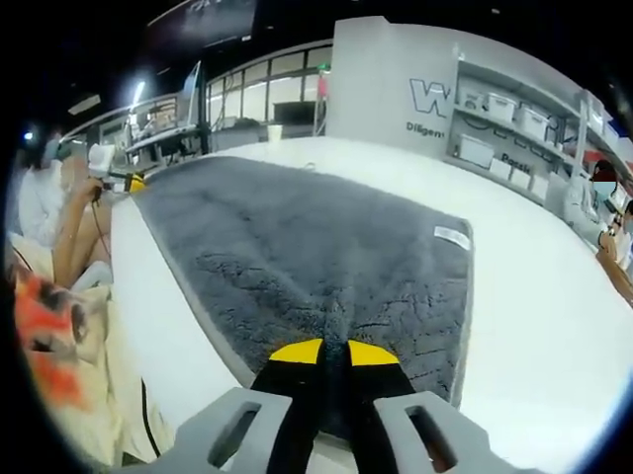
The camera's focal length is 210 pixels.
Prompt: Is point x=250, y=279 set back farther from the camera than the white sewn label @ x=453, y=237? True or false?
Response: False.

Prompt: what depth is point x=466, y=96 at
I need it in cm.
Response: 128.7 cm.

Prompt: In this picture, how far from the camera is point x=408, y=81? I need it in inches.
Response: 72.7 in.

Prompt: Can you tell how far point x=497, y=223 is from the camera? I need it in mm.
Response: 322 mm.

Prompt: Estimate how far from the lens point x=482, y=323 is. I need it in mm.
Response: 136 mm.

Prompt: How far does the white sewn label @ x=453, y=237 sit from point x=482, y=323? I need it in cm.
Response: 12.9 cm.

